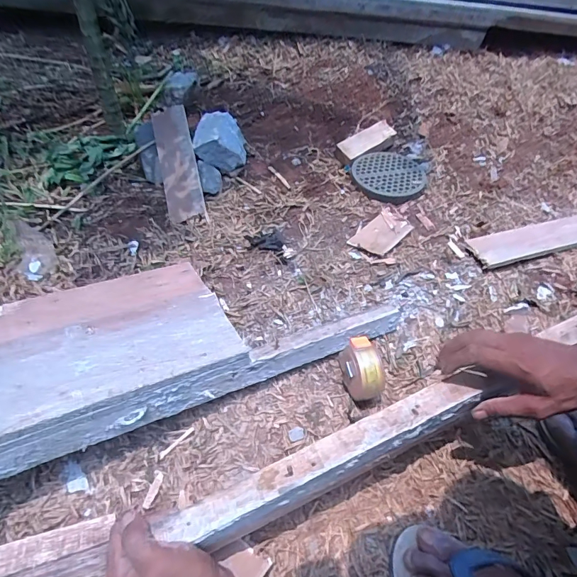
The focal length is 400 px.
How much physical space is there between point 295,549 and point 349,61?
1217mm

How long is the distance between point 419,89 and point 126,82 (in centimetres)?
83.0

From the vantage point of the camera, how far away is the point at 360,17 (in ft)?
3.97

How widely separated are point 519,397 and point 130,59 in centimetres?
132.4

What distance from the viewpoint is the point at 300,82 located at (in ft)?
3.73

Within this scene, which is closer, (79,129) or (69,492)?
(69,492)

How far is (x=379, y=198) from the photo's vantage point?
0.88 m

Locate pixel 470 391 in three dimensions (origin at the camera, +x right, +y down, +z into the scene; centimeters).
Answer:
(20.0, 11.4, 44.1)

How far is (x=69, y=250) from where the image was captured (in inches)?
29.70

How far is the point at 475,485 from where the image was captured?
50.2 cm

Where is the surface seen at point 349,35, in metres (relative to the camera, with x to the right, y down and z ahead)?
(0.185, -0.771, 1.222)

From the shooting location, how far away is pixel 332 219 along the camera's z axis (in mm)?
815

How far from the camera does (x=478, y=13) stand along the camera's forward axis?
1200mm

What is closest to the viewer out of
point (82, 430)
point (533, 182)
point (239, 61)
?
point (82, 430)

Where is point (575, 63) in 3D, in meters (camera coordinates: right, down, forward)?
(0.897, -0.704, 1.252)

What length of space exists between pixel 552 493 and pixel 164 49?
1.44 m

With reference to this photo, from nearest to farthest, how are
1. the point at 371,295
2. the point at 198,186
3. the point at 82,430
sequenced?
the point at 82,430 → the point at 371,295 → the point at 198,186

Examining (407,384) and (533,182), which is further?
(533,182)

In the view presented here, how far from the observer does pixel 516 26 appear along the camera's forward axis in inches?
48.75

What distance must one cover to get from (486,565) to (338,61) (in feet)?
4.04

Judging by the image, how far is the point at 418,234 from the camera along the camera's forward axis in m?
0.79

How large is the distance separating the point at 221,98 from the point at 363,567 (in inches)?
42.72

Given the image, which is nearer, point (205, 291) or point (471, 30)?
point (205, 291)
